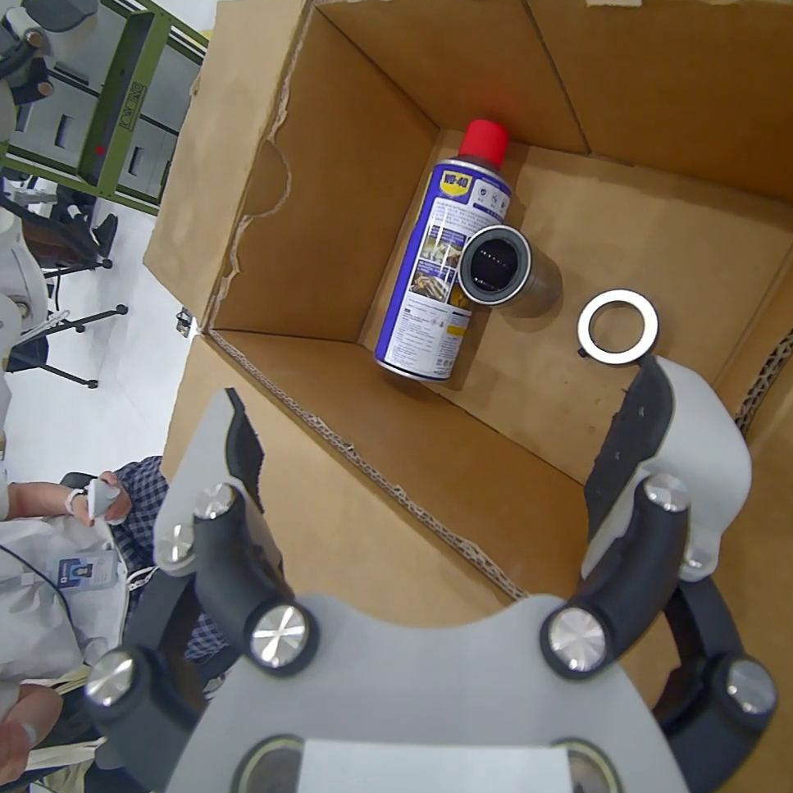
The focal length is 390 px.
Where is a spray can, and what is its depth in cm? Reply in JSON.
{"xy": [464, 198], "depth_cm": 26.8}
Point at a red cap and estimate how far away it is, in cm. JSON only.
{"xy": [486, 140], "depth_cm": 27.9}
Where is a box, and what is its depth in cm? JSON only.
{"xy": [763, 152], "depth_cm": 18.4}
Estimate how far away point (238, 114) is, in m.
0.259
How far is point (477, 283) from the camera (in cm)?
26.2
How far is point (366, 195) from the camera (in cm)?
32.6
